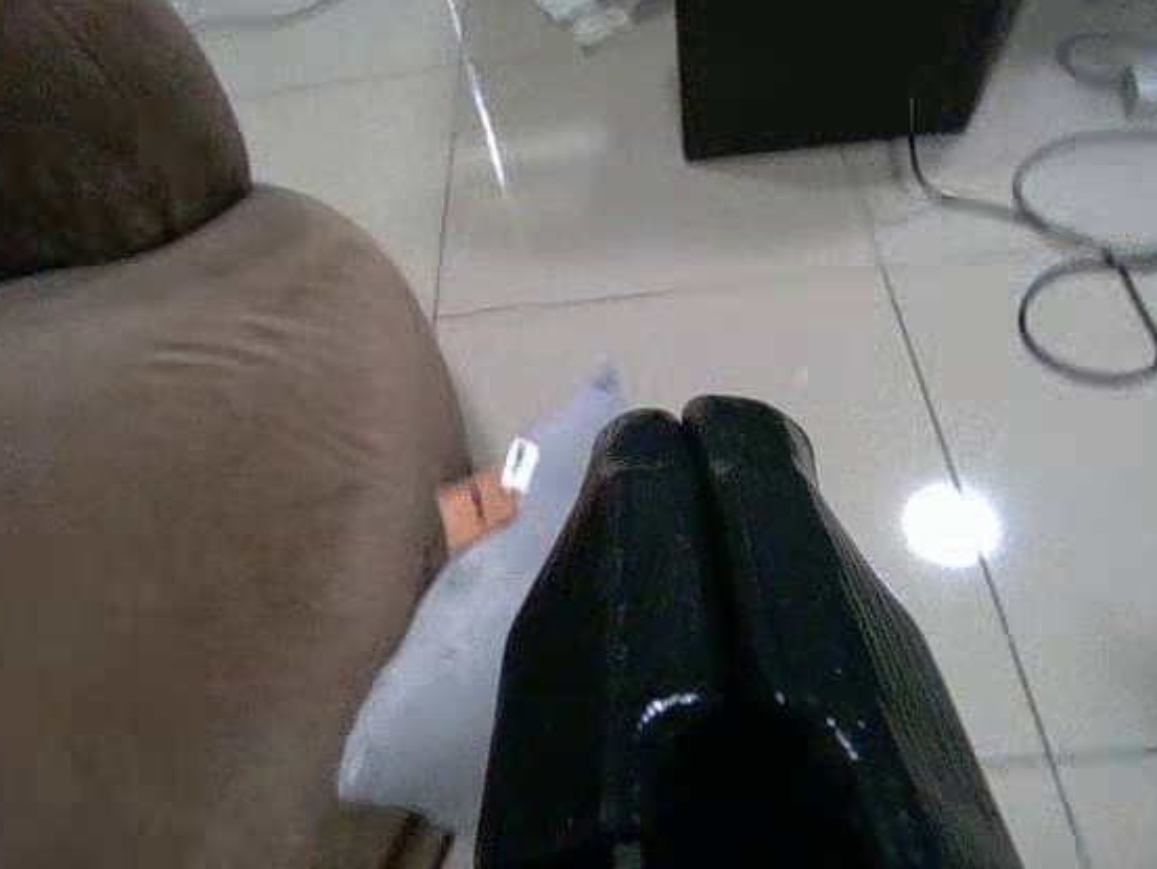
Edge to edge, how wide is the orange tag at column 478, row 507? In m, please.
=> 0.046
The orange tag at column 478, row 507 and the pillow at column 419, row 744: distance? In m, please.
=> 0.130
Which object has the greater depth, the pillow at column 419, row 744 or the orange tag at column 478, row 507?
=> orange tag
